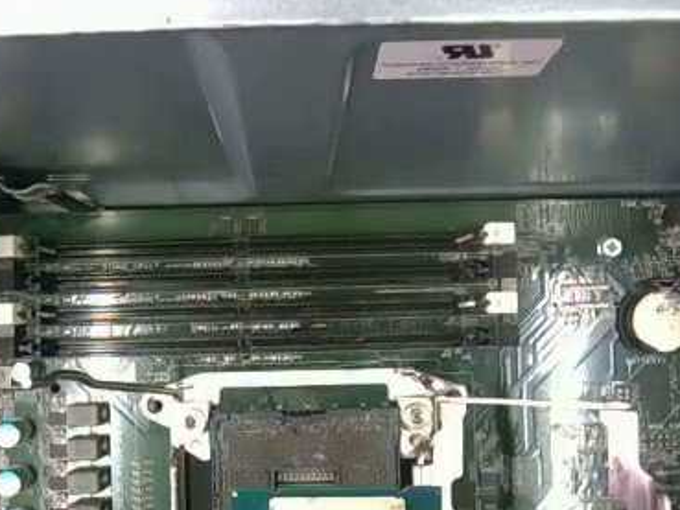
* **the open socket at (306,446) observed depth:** 224 mm
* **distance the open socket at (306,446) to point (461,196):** 93 mm
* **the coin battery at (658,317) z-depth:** 233 mm
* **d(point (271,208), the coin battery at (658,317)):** 127 mm
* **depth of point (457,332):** 231 mm
